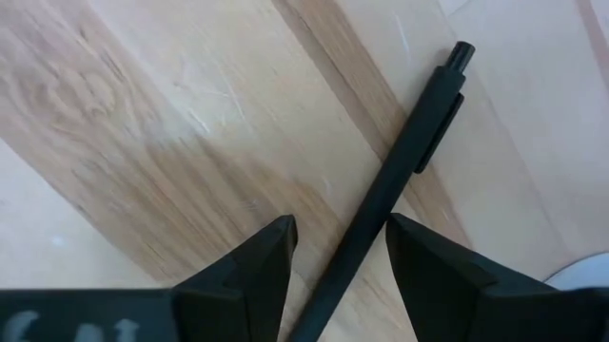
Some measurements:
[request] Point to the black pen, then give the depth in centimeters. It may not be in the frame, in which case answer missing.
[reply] <395, 171>, 10.2 centimeters
